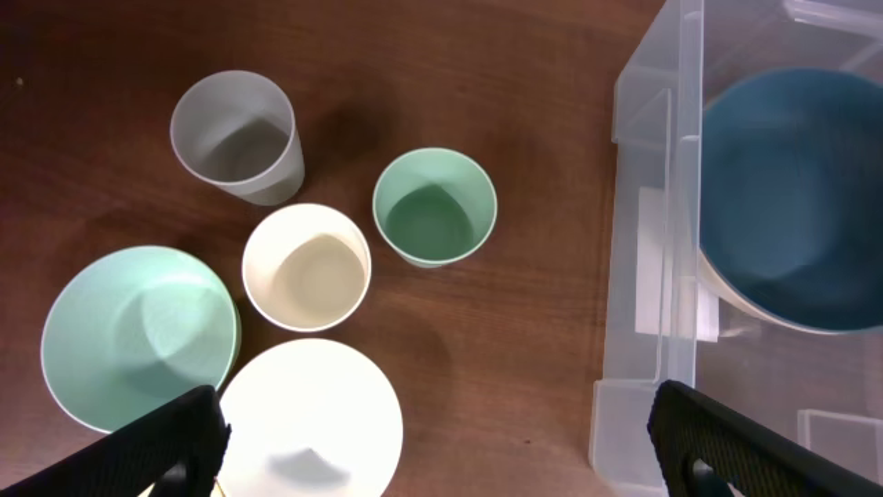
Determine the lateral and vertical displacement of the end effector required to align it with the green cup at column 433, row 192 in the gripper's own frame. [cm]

Aligning the claw with the green cup at column 433, row 192 in the gripper's own frame takes 0.7 cm left and 4.3 cm down.

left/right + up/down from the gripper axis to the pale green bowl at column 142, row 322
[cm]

The gripper should go 22.2 cm left and 12.1 cm down.

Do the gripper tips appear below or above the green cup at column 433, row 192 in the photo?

In the photo, the gripper tips are below the green cup at column 433, row 192.

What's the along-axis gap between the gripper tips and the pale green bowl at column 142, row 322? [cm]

20.1 cm from the fingertips.

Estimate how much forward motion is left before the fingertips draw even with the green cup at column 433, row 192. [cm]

Looks like 26.7 cm.

